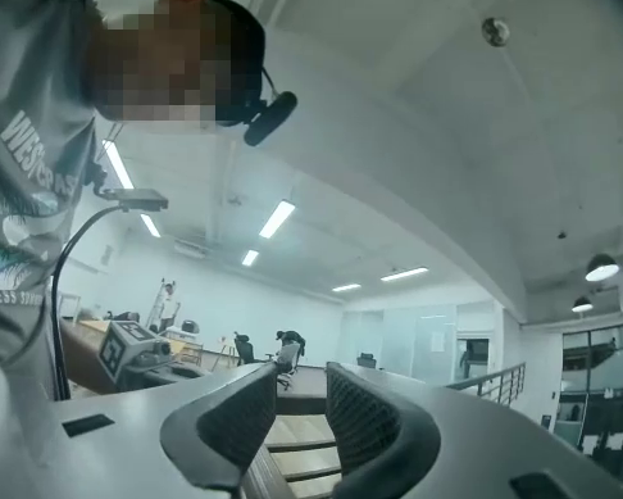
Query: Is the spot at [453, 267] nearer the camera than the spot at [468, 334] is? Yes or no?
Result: yes
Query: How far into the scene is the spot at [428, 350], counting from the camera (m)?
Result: 4.04 metres
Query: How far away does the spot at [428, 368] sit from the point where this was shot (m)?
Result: 3.80 metres
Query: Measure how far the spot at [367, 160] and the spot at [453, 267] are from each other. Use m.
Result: 4.77 metres
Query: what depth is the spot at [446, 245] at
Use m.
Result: 1.60 metres
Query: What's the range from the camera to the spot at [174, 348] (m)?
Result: 1.82 metres
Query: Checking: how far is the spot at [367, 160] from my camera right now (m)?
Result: 1.20 metres
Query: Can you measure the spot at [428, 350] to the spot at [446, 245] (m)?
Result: 3.91 metres
